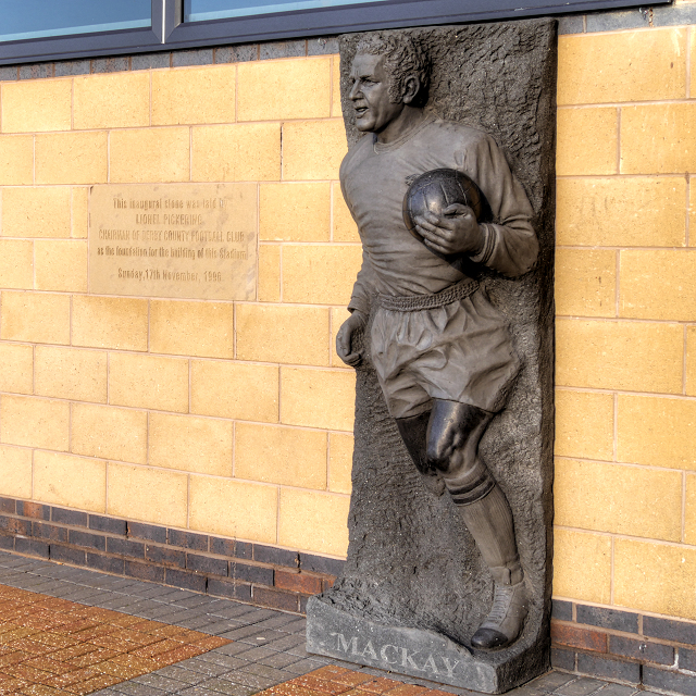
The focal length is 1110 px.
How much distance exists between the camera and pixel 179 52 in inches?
205

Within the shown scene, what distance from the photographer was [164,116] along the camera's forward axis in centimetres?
527

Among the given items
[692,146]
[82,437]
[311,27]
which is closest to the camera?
[692,146]

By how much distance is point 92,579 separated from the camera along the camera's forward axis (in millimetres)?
5512

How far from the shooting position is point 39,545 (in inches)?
231

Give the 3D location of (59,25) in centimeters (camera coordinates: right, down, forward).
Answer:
(-149, -166, 571)

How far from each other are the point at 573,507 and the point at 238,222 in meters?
1.99

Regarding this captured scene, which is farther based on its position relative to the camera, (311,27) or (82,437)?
(82,437)

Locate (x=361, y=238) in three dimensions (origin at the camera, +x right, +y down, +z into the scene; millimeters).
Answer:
(53, -428, 4348)

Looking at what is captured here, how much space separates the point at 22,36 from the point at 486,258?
315cm

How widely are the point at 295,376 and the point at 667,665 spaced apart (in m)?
1.96

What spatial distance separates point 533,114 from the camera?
4094 millimetres

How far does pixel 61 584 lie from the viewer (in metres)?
5.39

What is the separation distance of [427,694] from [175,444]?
1915mm

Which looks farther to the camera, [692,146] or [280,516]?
[280,516]

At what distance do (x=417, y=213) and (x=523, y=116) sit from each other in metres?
0.61

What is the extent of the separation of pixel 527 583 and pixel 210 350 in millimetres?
1881

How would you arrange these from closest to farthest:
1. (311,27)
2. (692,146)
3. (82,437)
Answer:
(692,146) < (311,27) < (82,437)

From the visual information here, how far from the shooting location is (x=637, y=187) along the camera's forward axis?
4039 millimetres

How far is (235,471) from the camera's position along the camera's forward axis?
518 cm

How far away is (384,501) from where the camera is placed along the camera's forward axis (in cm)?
450

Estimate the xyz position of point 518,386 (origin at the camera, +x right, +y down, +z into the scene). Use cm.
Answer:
(64, 15, 418)
